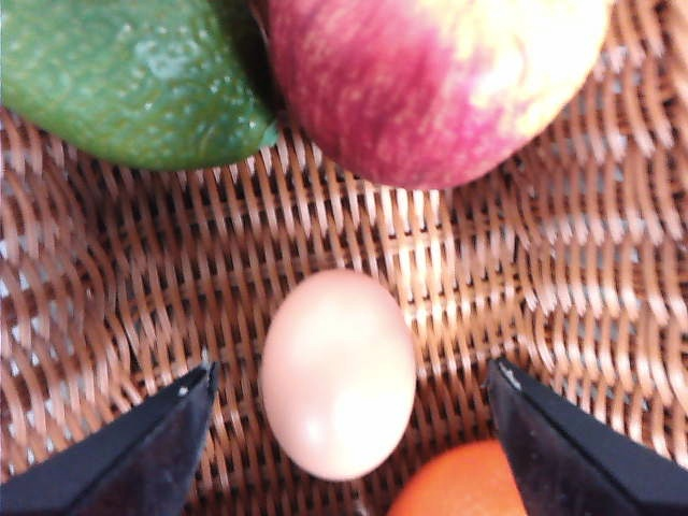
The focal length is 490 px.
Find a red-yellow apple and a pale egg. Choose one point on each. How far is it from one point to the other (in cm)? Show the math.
Red-yellow apple: at (431, 86), depth ≈ 8.5 cm
Pale egg: at (339, 370), depth ≈ 12.3 cm
Offset across the image ≈ 6.0 cm
Depth offset = 12.3 - 8.5 = 3.8 cm
Distance = √(offset across the image² + depth offset²) = √(6.0² + 3.8²) = 7.1 cm
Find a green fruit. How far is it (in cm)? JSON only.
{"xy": [129, 82], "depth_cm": 10.0}
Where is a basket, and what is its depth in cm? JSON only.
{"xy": [450, 259], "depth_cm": 16.1}
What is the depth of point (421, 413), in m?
0.17
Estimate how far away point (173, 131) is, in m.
0.11
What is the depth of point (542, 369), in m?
0.17
